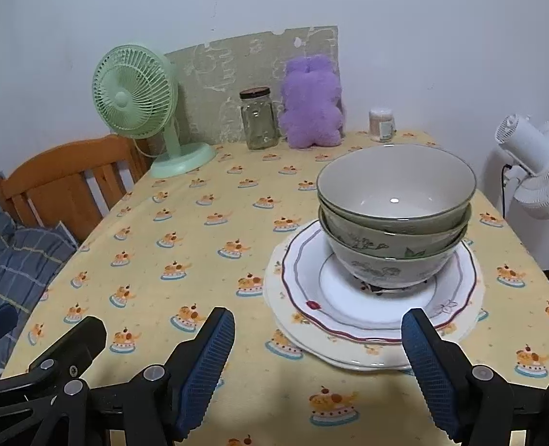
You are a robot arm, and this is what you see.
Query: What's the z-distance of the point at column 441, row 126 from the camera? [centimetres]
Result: 67.6 centimetres
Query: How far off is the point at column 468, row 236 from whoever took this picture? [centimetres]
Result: 32.5 centimetres
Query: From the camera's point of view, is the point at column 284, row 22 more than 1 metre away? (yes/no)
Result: no
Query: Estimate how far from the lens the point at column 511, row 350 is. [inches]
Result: 7.3 inches
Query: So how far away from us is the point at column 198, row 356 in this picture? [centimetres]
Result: 8.5 centimetres
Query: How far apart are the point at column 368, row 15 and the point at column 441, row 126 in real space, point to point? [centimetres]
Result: 35.3 centimetres
